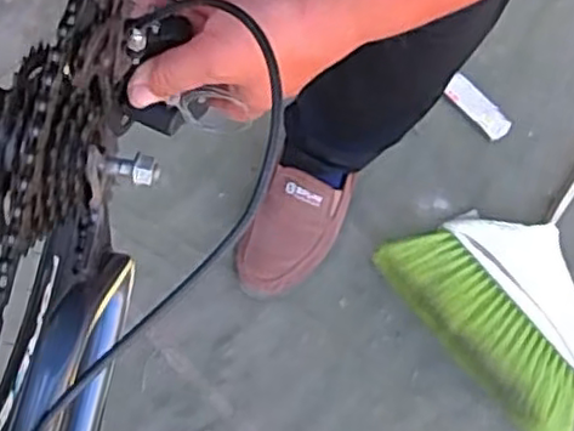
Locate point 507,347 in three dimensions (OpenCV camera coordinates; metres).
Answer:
(0.246, 0.147, 0.896)

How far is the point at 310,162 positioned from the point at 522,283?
11.18 inches

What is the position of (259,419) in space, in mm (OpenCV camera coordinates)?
(-31, 223, 868)

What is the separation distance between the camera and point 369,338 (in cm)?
91.3

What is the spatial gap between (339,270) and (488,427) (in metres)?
0.24

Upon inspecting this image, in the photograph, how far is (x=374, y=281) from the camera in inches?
36.77

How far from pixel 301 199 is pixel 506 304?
0.872 feet

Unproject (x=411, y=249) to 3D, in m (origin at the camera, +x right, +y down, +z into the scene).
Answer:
(0.142, 0.039, 0.912)

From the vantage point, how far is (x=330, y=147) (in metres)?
0.83

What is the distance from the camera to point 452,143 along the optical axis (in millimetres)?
1022

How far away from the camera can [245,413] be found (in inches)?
34.23

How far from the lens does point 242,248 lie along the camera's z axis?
0.89 meters

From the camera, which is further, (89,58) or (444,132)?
(444,132)

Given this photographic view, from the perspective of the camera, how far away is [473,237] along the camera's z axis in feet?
3.08

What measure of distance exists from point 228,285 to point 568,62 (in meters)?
0.56

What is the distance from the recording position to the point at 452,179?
0.99 metres

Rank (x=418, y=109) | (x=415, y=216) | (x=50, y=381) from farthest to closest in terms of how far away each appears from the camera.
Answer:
(x=415, y=216)
(x=418, y=109)
(x=50, y=381)

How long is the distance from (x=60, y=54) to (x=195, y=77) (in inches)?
2.75

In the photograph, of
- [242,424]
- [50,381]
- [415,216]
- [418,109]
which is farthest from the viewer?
[415,216]

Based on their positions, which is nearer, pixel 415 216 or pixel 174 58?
pixel 174 58

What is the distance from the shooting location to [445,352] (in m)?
0.92

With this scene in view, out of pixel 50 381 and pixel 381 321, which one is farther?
pixel 381 321

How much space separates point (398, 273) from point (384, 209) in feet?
0.34
